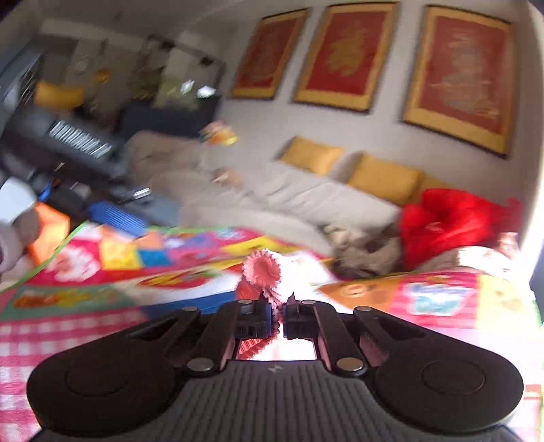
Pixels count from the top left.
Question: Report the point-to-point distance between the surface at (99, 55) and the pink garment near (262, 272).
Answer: 459.3 cm

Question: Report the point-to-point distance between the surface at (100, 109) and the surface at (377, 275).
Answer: 409.2 cm

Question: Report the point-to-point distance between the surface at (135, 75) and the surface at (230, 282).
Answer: 273.4 cm

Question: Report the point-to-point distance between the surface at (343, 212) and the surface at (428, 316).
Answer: 92.3 cm

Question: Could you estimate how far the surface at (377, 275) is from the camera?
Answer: 77.0 cm

